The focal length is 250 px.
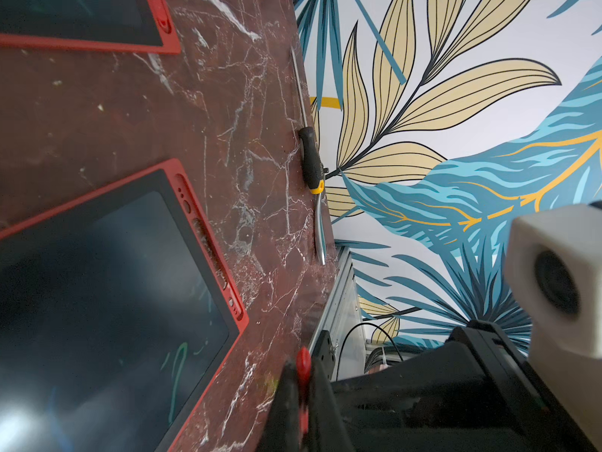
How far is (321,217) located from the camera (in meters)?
0.428

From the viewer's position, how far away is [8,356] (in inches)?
3.86

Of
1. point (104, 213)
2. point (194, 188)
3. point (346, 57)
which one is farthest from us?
point (346, 57)

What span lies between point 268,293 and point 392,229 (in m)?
0.343

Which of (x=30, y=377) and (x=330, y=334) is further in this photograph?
(x=330, y=334)

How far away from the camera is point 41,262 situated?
0.107 meters

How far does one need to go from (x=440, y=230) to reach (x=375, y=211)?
124 mm

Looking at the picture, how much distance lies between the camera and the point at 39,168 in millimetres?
110

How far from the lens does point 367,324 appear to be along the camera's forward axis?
65.4cm

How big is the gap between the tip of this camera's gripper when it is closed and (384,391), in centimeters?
4.0

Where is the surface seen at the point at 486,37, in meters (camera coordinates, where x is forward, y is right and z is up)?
(0.349, 0.259, 0.245)

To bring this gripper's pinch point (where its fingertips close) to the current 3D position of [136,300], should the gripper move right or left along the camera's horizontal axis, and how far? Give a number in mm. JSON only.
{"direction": "left", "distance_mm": 92}

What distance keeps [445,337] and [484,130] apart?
0.433 m

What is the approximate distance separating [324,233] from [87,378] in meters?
0.351

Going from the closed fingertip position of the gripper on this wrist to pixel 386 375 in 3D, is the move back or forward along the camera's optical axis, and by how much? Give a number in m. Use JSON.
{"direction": "forward", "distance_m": 0.018}

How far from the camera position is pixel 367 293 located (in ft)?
2.031

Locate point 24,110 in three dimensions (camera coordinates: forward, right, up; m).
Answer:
(0.107, -0.116, 0.045)

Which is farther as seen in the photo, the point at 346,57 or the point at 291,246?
the point at 346,57

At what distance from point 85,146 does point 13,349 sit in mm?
86

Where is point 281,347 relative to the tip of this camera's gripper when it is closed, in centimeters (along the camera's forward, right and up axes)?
(19.4, -2.3, -8.0)

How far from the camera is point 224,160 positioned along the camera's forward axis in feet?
0.708

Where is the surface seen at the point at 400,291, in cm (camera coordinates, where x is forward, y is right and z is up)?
(57.9, 22.9, -14.0)

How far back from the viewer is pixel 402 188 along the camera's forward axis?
47.9cm

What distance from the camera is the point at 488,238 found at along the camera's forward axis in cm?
45.8

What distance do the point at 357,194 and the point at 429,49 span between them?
24.8 centimetres

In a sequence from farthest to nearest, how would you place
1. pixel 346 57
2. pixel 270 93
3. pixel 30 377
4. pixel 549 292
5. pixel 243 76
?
pixel 346 57 > pixel 270 93 > pixel 243 76 > pixel 30 377 > pixel 549 292
